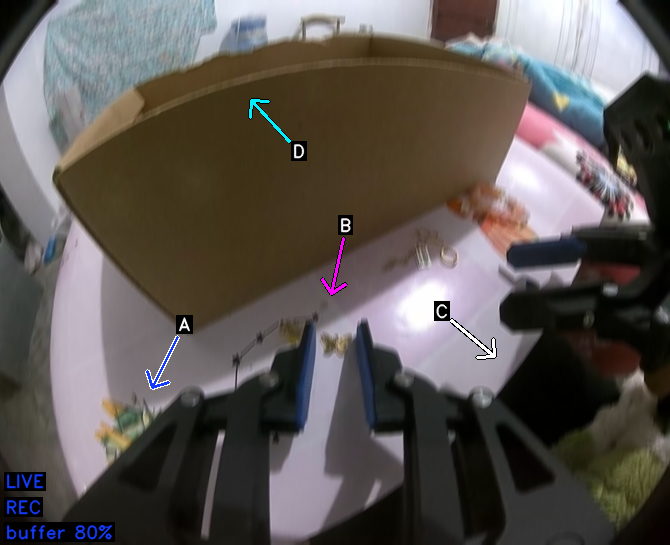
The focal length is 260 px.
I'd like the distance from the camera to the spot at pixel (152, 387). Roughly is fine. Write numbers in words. Eleven centimetres.
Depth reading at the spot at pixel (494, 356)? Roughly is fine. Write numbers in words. Twelve centimetres.
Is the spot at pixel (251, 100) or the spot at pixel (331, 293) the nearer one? The spot at pixel (251, 100).
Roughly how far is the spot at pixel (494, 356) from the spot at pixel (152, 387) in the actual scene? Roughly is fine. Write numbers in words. Twenty centimetres.
